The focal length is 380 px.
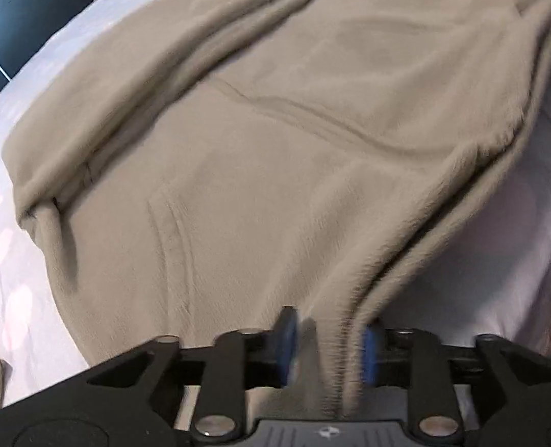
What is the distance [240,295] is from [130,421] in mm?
156

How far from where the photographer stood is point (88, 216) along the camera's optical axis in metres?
0.331

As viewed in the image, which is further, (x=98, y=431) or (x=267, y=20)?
(x=267, y=20)

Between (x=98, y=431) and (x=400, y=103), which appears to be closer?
(x=98, y=431)

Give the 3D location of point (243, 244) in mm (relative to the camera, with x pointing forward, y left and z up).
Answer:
(235, 20, -13)

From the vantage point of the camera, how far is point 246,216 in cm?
24.7

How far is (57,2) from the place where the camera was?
1794mm

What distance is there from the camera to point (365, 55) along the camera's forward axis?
0.293m

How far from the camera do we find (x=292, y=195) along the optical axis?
239mm

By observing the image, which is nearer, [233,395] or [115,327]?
[233,395]

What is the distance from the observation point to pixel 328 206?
0.728 feet

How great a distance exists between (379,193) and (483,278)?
7.7cm

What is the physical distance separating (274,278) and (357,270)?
77 mm

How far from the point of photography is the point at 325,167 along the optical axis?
24.0cm

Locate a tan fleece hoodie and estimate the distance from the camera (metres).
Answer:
(286, 108), 0.289 metres

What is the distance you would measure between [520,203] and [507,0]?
0.213 meters

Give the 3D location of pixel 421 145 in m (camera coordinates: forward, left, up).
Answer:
(0.220, -0.089, 0.049)

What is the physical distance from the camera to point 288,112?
11.21 inches
